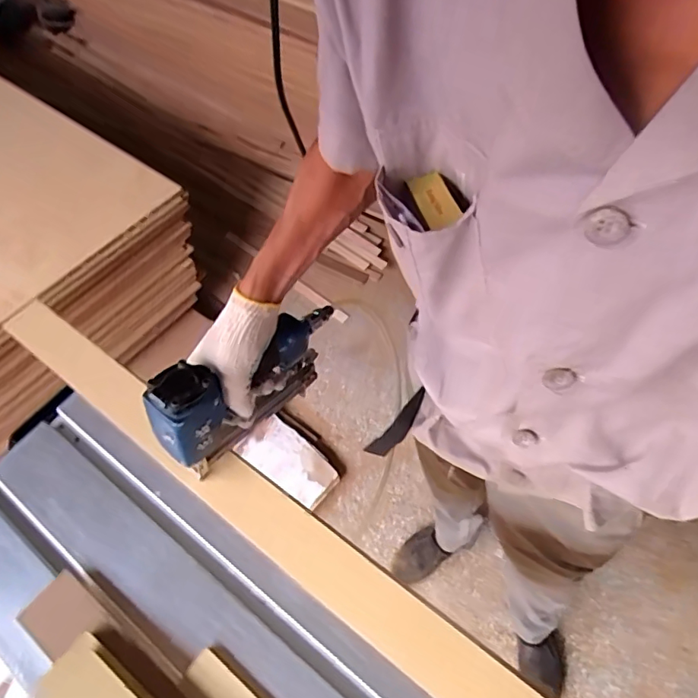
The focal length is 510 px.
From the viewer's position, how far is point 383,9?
0.265m

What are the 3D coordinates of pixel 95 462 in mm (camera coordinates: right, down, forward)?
(-336, 151, 678)

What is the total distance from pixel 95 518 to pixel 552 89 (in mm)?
659

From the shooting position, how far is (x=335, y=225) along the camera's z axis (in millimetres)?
527

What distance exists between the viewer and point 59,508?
635 millimetres

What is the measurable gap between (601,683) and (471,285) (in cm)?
128.5

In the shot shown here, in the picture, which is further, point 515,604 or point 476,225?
point 515,604

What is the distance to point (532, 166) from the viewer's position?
8.57 inches

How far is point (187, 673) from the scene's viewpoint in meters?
0.523

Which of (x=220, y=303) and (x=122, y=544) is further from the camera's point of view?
(x=220, y=303)

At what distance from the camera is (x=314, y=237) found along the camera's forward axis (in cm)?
52.3

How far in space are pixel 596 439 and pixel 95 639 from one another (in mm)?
524

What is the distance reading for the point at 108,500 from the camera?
64.1 cm

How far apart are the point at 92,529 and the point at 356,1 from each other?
618mm

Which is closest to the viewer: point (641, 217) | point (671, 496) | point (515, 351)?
point (641, 217)

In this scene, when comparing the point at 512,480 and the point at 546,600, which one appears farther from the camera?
the point at 546,600

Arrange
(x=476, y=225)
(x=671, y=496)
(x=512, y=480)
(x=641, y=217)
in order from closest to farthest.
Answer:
(x=641, y=217), (x=476, y=225), (x=671, y=496), (x=512, y=480)

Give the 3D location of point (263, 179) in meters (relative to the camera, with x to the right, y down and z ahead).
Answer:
(-0.364, -0.723, 2.178)

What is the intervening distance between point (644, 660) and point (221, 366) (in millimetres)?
1327

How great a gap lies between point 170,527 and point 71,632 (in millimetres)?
140

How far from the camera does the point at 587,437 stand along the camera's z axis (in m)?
0.380

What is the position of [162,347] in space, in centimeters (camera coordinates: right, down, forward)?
(-60.1, -0.6, 164.8)

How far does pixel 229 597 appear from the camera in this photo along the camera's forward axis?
1.883 feet
